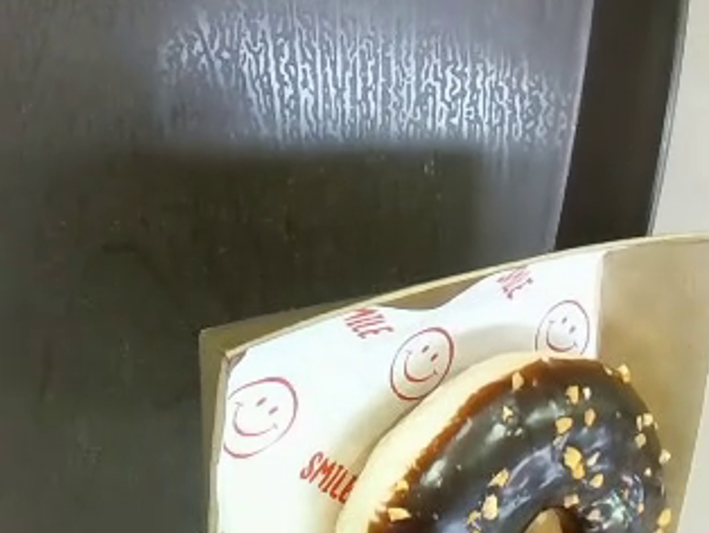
Seen from the camera, which is farther off, the spot at 310,127 or the spot at 317,362?
spot at 310,127
Compute the norm of the vector from the spot at 59,303 to the spot at 310,127. In metres, please. Just the number.
0.091
camera to the spot at 628,263 longer than camera to the spot at 292,53? Answer yes or no.
No
camera to the spot at 617,123 distance pls
In metres, please. Just the number.
0.245
Looking at this photo, what's the depth of the spot at 662,23? In metres, please. Just the number.
0.227
How far is the spot at 317,362 from the spot at 628,263? In metres, please. Just the number.
0.085
What's the depth to the spot at 59,303? In metres, please. Just the number.
0.232
